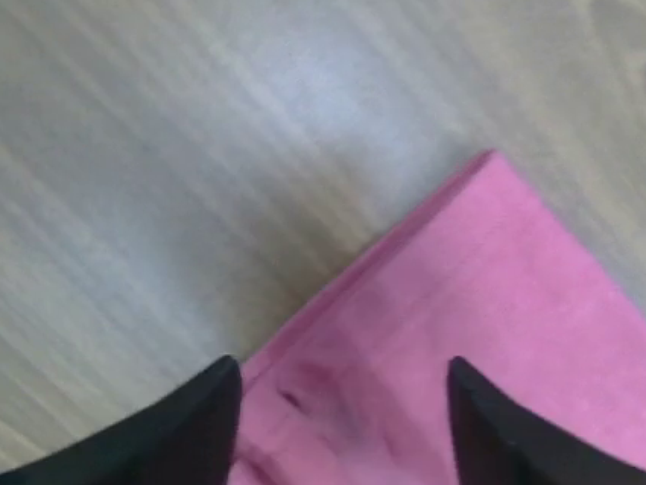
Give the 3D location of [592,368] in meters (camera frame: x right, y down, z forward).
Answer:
(0.088, 0.041, 0.186)

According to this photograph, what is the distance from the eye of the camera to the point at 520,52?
17.8 cm

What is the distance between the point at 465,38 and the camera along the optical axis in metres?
0.18

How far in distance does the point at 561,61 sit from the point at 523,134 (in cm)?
2.4

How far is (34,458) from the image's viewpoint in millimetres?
188

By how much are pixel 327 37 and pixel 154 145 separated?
0.06m

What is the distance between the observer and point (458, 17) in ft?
0.58

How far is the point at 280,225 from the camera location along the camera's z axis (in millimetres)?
182

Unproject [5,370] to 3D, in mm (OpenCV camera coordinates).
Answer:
(-97, 39, 185)

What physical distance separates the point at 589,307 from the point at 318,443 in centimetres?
9.7

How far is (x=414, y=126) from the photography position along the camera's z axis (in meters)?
0.18

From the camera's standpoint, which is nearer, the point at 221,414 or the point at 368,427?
the point at 221,414

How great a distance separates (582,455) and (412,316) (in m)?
0.10

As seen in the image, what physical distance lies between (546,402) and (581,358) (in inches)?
0.72

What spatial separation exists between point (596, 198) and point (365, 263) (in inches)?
2.95

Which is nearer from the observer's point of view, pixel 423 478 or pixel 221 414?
pixel 221 414

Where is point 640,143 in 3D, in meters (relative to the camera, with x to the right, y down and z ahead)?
(0.098, -0.031, 0.180)

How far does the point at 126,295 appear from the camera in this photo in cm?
18.3

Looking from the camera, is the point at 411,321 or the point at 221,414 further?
the point at 411,321

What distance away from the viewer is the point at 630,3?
6.95 inches

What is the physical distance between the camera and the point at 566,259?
18.2cm
